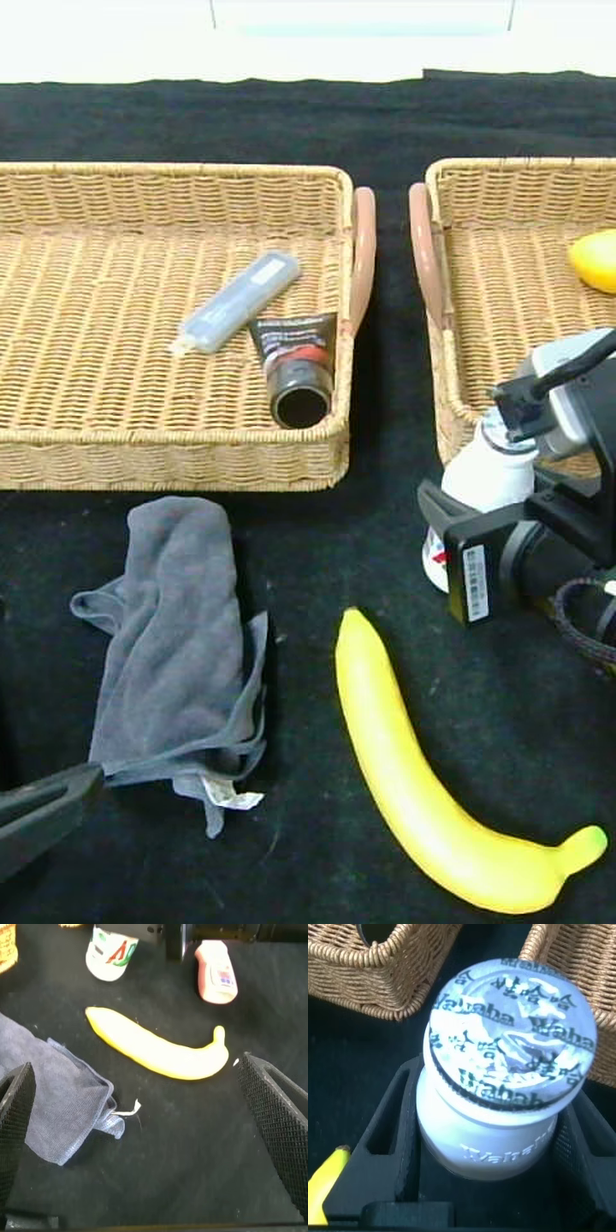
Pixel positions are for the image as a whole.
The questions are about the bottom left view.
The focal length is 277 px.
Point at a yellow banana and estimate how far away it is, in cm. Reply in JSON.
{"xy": [155, 1043], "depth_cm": 30.4}
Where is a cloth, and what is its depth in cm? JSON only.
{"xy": [57, 1090], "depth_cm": 23.3}
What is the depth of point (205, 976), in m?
0.383
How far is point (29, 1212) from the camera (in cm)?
23.4
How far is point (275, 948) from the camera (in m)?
0.497
